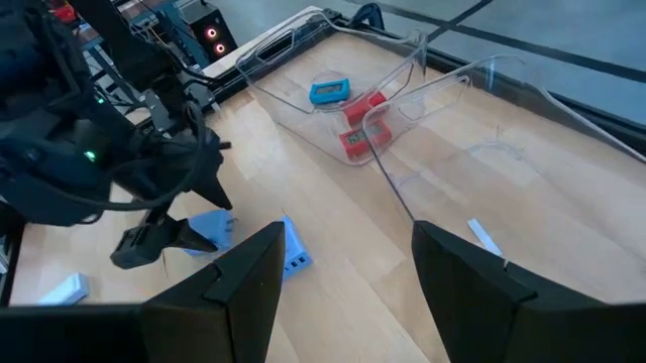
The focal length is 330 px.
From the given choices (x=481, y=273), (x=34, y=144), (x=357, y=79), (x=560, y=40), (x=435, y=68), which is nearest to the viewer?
(x=481, y=273)

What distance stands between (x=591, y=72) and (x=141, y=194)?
1990 mm

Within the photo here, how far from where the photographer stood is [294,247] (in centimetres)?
35.3

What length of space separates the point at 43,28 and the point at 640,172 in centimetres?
53.3

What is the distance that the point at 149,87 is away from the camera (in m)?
0.568

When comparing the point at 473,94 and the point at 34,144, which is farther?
the point at 473,94

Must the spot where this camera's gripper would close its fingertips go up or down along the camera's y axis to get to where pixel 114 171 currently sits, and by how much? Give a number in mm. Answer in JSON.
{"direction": "up", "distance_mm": 25}

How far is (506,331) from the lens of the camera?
61 mm

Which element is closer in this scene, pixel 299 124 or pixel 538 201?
pixel 538 201

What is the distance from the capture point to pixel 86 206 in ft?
0.809

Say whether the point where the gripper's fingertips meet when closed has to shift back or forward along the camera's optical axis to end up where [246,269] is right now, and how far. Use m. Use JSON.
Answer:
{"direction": "back", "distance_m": 0.038}

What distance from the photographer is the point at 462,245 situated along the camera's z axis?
83 mm

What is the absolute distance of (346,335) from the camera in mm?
304

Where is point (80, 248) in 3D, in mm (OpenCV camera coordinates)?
(-372, 107, 500)

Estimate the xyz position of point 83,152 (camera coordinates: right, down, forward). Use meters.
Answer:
(-0.174, -0.019, 0.237)

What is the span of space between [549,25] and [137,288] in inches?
93.20

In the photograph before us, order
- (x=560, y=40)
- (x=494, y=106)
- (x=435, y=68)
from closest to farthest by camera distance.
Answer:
(x=494, y=106) → (x=435, y=68) → (x=560, y=40)

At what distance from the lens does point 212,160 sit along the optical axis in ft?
1.117

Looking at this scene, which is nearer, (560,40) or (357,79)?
(357,79)

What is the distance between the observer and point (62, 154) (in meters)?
0.226

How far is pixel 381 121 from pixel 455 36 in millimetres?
1981

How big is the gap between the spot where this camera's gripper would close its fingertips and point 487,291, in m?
0.049

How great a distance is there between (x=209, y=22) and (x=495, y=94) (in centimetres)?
231.4

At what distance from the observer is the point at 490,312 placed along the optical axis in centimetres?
6.5

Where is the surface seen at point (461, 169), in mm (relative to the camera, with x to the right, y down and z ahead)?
(163, -11, 380)

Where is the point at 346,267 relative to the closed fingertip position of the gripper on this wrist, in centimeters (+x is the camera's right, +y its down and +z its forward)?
(1.6, 7.5, 23.8)

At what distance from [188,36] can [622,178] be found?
2320 mm
